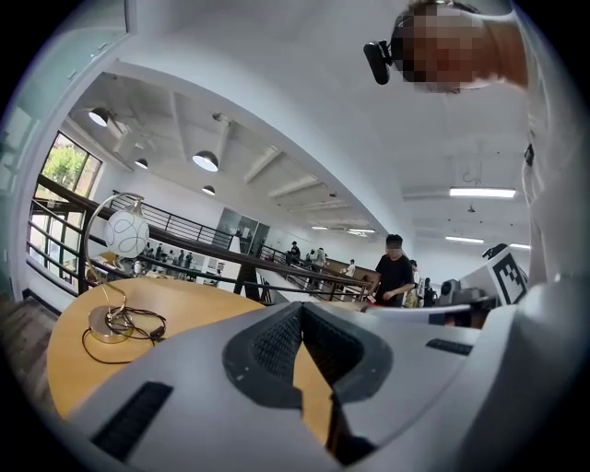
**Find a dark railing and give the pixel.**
x=230, y=258

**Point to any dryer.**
I can't see the dryer here.

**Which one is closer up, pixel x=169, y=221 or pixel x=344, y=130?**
In the comparison between pixel x=169, y=221 and pixel x=344, y=130, the closer to the camera is pixel x=344, y=130.

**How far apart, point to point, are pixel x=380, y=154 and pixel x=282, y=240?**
The 3D distance between pixel x=380, y=154 and pixel x=282, y=240 comes to 5.12 metres.

